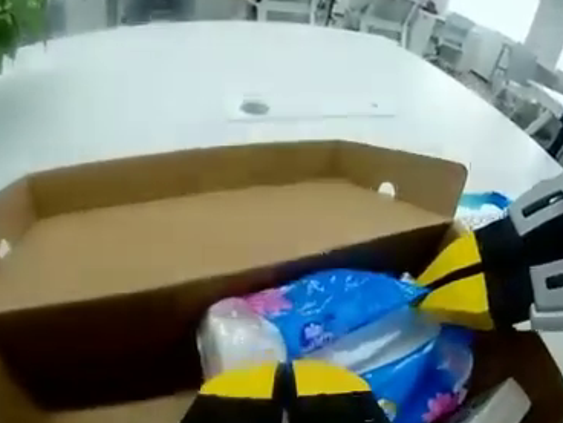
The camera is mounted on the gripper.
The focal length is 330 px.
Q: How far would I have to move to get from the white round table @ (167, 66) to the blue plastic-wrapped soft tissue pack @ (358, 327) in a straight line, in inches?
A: 21.8
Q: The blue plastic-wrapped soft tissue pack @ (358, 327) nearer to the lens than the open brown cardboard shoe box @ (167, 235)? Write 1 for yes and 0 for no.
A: 1
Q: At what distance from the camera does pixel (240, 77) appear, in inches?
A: 20.4
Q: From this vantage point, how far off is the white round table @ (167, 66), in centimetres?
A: 52.1
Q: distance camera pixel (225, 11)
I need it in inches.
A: 98.4
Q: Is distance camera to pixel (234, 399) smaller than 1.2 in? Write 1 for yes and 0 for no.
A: 0
